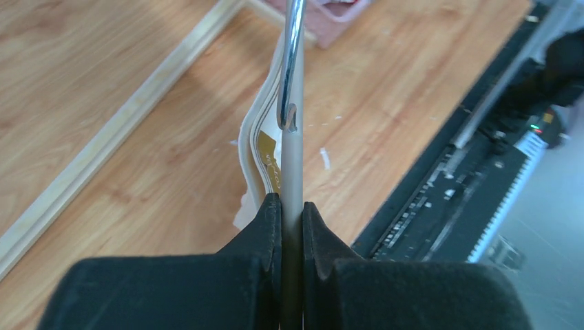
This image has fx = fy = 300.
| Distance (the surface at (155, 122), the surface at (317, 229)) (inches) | 15.4 |
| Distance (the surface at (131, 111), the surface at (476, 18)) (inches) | 24.5 |
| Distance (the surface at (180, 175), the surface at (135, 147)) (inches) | 2.9 |
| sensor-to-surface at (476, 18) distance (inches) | 22.1 |
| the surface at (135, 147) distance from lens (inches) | 16.1 |
